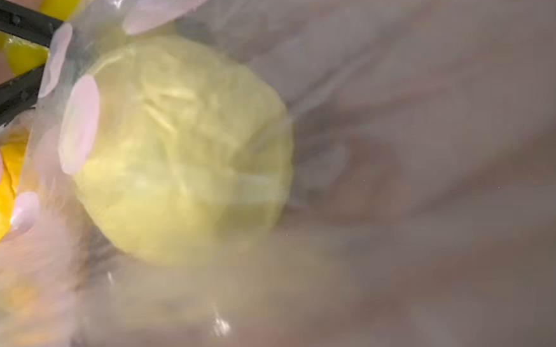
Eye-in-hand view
From the viewpoint of this photo, the surface at (460, 149) is 14.0 cm away.
The surface at (25, 32) sits 14.9 cm from the camera.
The distance from the camera to the surface at (541, 339) is 12.9 cm.
Of the surface at (162, 108) and the surface at (491, 61), nearest the camera position is the surface at (162, 108).
